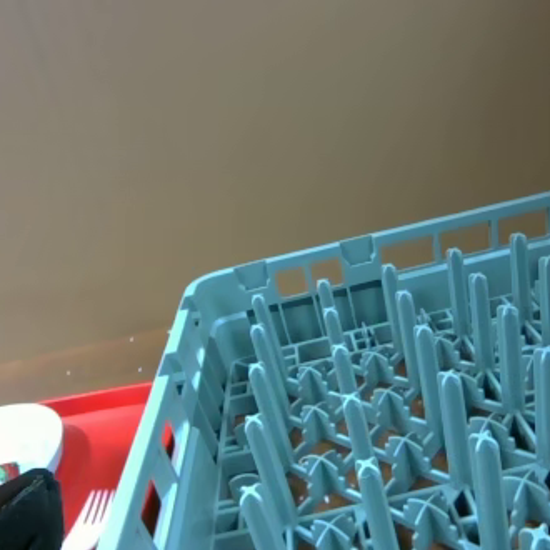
**how far in front of the tool tip is the white fork at 79,544, along the approach
(Unit: centimeters) Digits only.**
17.5

**What left-right and up-down translation of the end effector aligns it with the white fork at 79,544, leaving depth alone (centimeters)? Digits only. Use signs: + is right and up.**
-15.6, -21.6

